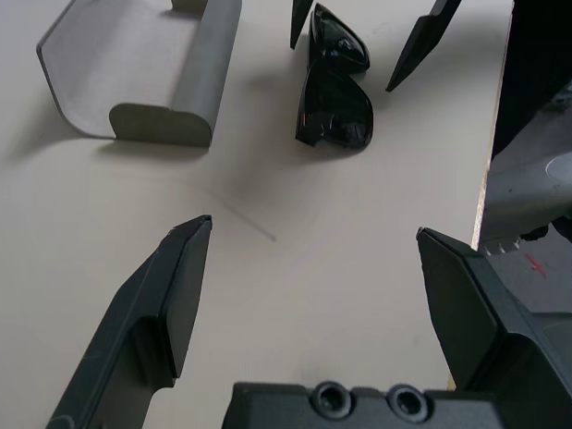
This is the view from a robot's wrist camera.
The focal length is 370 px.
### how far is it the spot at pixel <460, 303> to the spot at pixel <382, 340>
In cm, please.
8.9

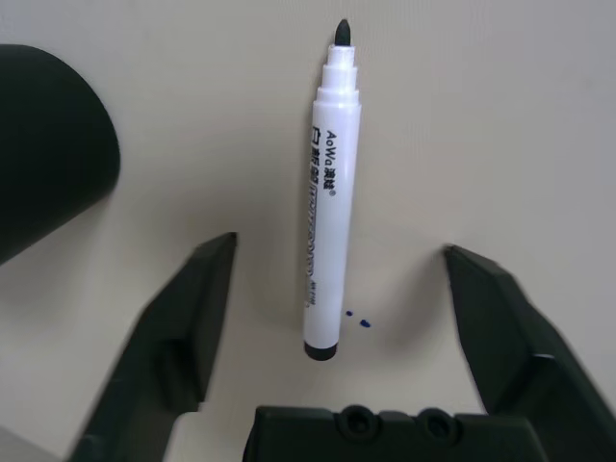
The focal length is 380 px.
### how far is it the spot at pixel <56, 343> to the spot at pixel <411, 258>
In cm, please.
21.1

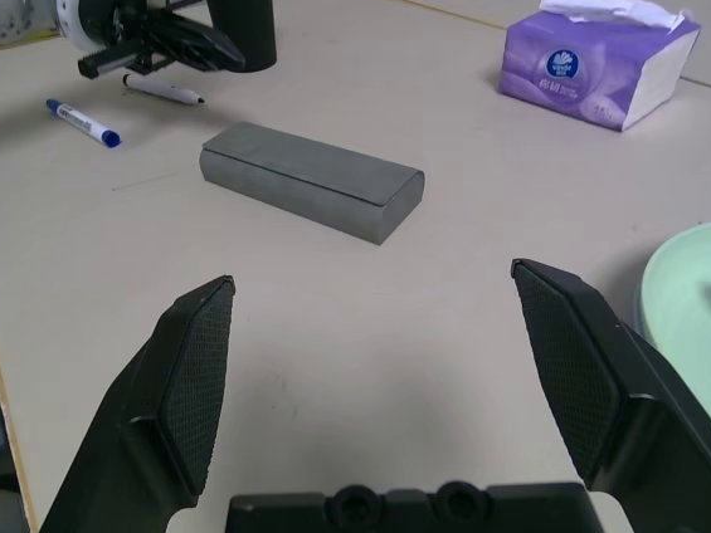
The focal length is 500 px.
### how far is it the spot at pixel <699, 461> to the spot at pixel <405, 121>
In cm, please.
39.6

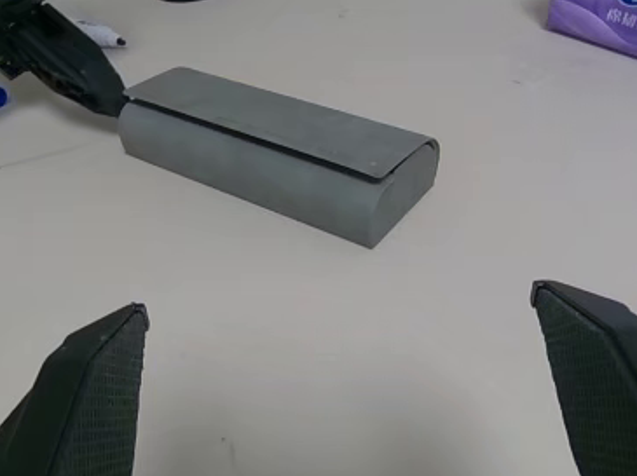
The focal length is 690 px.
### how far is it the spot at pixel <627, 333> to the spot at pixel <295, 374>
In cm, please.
15.8

